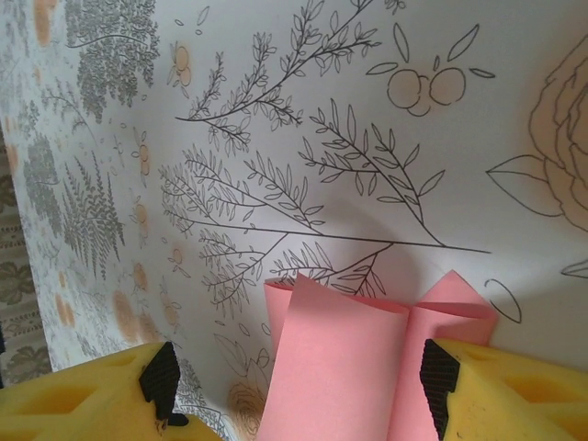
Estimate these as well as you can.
> which is deeper the folded paper at (344,367) or the point at (129,128)
Answer in a sentence.
It's the point at (129,128).
> which is deeper the point at (357,224) or the point at (89,318)
Answer in a sentence.
That would be the point at (89,318).
> Distance of the point at (458,140) from camera < 19 cm? Answer yes or no.
yes
> What is the depth value of the point at (508,51)? Use cm. Answer in a sentence.
It's roughly 7.1 cm from the lens.
